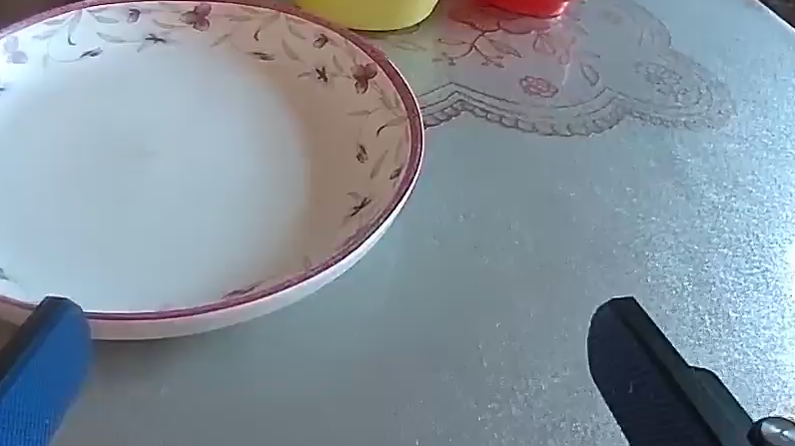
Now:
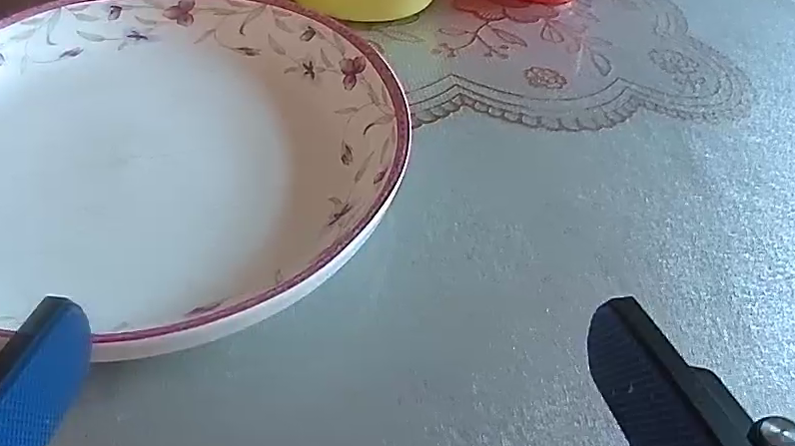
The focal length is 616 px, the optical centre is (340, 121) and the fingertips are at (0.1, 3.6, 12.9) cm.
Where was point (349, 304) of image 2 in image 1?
[371, 286]
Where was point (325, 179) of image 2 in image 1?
[342, 175]
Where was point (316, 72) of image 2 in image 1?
[328, 77]
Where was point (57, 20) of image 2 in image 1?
[78, 21]
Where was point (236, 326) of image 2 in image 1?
[270, 307]
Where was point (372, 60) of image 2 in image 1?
[382, 66]
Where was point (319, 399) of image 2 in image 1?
[346, 372]
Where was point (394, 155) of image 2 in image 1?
[409, 154]
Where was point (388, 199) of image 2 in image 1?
[405, 194]
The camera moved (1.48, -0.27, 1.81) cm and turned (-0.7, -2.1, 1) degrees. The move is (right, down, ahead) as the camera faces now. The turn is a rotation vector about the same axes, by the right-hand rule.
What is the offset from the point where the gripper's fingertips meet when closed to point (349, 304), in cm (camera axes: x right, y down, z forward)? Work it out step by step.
In image 1: (371, 286)
Lens distortion: small
Without the rotation = (371, 286) rotated by (0.7, 2.1, -1) degrees = (396, 278)
Shift in x = 396 - 349 = 47 px
Pixels from centre = 396 - 340 = 56 px
Depth = (focal length * move right - pixels from centre * move ahead) / shift = (616 * 1.48 - 56 * 1.81) / 47 = (911.68 - 101.36) / 47 = 810.32 / 47 = 17.2 cm
Right of the camera ≈ 0.3 cm
Down from the camera ≈ 5.3 cm
From the fingertips = (right, down, depth) - fingertips = (0.3, 5.3, 17.2) - (0.1, 3.6, 12.9) = (0.2, 1.7, 4.3) cm
Is that point where the fingertips would close? no
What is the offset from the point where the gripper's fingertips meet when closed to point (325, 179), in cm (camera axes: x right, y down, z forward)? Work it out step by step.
In image 1: (342, 175)
Lens distortion: small
Without the rotation = (342, 175) rotated by (0.7, 2.1, -1) degrees = (365, 167)
Shift in x = 365 - 325 = 40 px
Pixels from centre = 365 - 340 = 25 px
Depth = (focal length * move right - pixels from centre * move ahead) / shift = (616 * 1.48 - 25 * 1.81) / 40 = (911.68 - 45.25) / 40 = 866.43 / 40 = 21.7 cm
Right of the camera = (x - centre x) * depth / focal length = (325 - 340) * 21.7 / 616 = -0.5 cm
Down from the camera = (y - centre y) * depth / focal length = (179 - 121) * 21.7 / 616 = 2.0 cm
From the fingertips = (right, down, depth) - fingertips = (-0.5, 2.0, 21.7) - (0.1, 3.6, 12.9) = (-0.6, -1.6, 8.8) cm
Is that point where the fingertips would close? no
